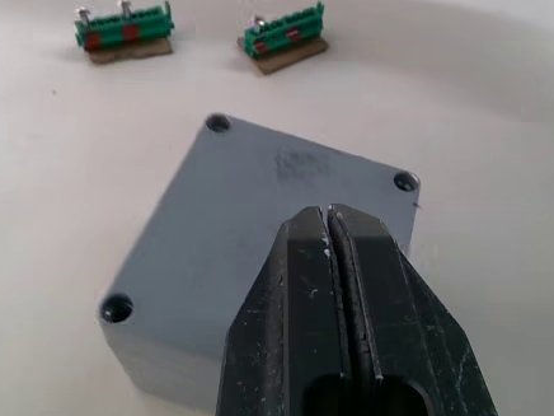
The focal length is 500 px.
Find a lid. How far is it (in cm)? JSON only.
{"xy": [253, 228], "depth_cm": 13.0}
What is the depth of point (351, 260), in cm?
7.1
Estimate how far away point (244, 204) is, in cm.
13.4
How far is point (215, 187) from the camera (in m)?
0.137
